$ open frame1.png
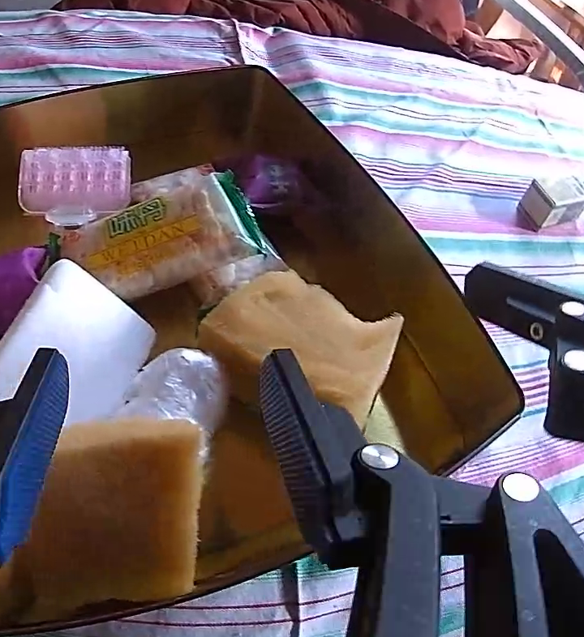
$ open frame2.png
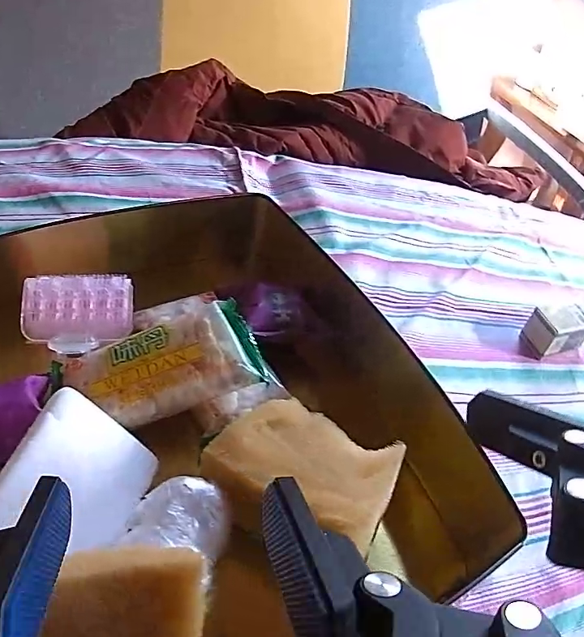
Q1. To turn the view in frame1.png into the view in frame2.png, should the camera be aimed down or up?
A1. up

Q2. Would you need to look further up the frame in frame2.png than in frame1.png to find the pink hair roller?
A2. no

